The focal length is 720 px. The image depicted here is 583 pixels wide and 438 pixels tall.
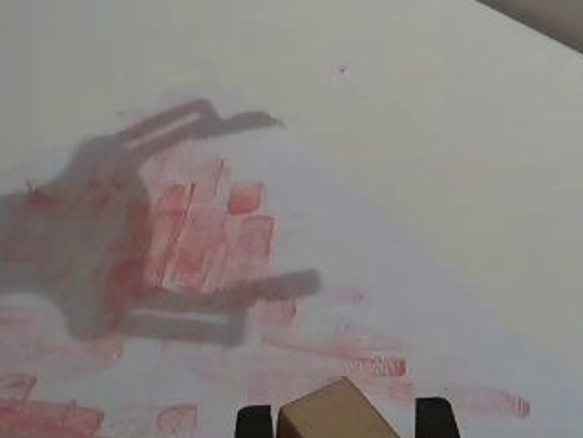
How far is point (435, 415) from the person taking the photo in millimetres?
160

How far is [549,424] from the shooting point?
201 millimetres

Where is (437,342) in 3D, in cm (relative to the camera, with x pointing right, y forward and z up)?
(4.6, 22.2, -3.9)

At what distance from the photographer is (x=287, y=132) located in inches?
11.32

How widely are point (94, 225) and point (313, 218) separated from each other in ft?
0.257

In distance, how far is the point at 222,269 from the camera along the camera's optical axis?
0.244m

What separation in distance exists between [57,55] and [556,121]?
218 millimetres

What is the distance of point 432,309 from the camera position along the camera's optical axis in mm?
229

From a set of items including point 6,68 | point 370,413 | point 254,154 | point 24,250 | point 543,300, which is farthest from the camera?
point 6,68

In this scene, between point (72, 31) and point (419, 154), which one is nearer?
point (419, 154)

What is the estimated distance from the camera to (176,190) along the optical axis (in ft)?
0.883

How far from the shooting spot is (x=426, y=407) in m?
0.162

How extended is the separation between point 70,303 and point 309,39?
16.2 centimetres

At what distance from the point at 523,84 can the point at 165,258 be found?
165mm

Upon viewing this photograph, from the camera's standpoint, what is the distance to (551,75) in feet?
0.995

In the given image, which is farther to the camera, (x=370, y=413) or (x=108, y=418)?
(x=108, y=418)

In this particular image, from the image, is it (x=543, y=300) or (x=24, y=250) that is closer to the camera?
(x=543, y=300)

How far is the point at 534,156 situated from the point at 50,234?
0.596ft

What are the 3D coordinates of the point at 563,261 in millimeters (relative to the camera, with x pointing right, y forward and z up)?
(93, 239, -15)

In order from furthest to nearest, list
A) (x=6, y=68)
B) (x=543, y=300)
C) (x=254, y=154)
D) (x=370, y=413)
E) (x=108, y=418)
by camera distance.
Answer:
(x=6, y=68), (x=254, y=154), (x=543, y=300), (x=108, y=418), (x=370, y=413)

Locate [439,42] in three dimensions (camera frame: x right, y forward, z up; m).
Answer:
(0.066, 0.320, 0.079)

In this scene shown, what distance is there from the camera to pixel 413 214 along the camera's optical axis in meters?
0.256

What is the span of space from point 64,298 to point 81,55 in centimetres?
13.4
